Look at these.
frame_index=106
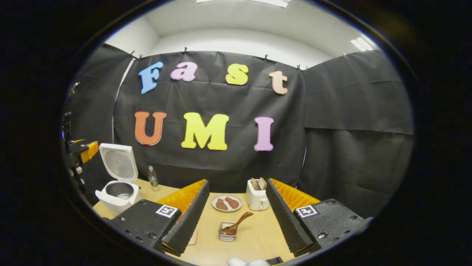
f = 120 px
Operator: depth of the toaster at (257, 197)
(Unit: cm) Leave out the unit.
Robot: 56.4
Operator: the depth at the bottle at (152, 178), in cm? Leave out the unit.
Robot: 59.7
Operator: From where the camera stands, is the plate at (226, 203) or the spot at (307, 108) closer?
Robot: plate at (226, 203)
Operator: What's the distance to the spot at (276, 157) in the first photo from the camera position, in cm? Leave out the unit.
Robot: 99.8
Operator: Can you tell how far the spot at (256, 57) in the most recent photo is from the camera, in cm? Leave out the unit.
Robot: 101.1
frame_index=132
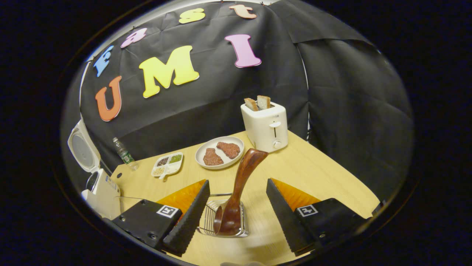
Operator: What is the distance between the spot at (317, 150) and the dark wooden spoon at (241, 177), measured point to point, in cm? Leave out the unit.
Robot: 34.7
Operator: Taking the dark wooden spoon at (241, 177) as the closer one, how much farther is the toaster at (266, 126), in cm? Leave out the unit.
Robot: 19.1
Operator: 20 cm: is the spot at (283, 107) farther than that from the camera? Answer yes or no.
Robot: yes
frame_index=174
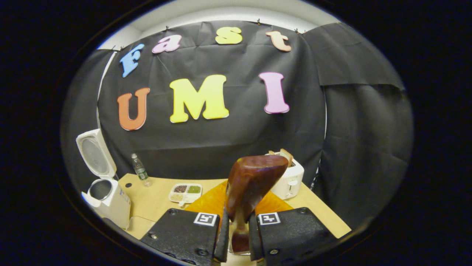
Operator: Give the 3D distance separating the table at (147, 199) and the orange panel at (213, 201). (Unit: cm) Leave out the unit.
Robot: 57.3
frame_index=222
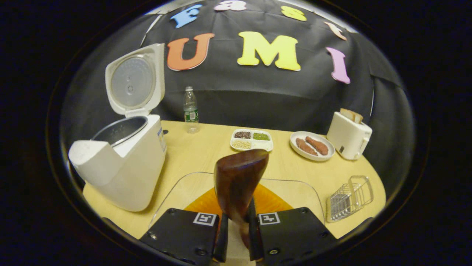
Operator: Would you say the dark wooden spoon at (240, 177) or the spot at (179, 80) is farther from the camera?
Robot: spot at (179, 80)
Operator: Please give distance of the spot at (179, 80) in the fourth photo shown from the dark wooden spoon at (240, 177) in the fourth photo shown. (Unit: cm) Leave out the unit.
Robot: 67.1
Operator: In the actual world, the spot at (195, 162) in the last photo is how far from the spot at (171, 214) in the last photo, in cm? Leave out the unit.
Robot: 27.8
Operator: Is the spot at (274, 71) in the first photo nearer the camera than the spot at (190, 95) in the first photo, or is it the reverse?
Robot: spot at (190, 95) in the first photo
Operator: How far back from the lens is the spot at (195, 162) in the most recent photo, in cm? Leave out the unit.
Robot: 32.9
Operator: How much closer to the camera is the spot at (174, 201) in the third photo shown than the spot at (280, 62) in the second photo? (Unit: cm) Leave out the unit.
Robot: 22.9
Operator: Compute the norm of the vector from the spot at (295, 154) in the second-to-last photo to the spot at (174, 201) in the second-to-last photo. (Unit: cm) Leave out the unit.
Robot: 81.6
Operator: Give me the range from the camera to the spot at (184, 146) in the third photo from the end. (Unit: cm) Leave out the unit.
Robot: 67.4
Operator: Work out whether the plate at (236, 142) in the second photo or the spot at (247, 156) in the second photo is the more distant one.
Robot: plate at (236, 142) in the second photo
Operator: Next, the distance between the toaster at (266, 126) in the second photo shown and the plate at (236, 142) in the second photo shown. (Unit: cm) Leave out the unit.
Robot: 19.3
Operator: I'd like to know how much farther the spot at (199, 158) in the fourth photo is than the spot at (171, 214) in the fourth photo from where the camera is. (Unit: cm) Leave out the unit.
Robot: 28.6
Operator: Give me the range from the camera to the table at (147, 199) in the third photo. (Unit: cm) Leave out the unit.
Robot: 36.9
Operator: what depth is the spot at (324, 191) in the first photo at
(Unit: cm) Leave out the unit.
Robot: 68.6
